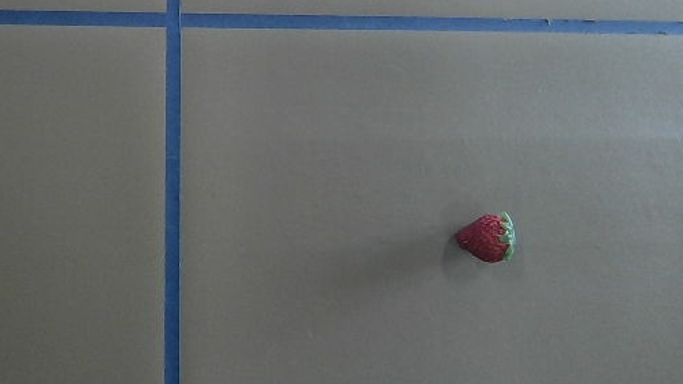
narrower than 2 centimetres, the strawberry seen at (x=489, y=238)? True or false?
False
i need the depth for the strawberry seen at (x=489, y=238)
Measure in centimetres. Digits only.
41.2
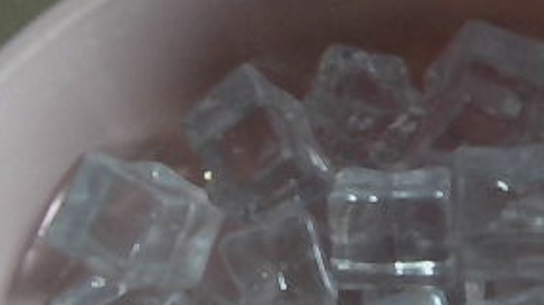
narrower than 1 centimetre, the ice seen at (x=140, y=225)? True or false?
False
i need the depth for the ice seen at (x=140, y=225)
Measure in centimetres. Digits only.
16.8
